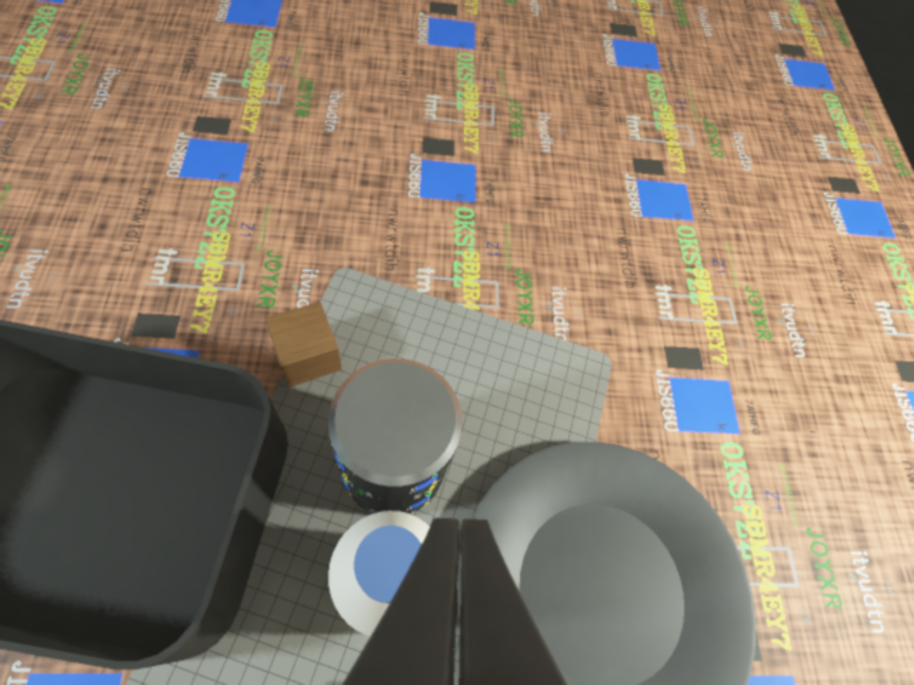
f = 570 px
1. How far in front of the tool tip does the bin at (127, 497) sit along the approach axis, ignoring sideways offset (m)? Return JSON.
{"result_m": 0.234}
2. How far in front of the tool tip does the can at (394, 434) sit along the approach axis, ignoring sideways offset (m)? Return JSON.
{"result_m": 0.171}
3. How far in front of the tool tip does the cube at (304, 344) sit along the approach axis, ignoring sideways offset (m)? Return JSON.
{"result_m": 0.266}
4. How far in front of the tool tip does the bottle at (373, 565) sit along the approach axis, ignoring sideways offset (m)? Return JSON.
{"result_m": 0.095}
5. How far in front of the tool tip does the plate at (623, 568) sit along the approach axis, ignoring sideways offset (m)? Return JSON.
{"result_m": 0.250}
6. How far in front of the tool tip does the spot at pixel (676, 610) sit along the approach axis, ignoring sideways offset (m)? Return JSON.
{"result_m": 0.241}
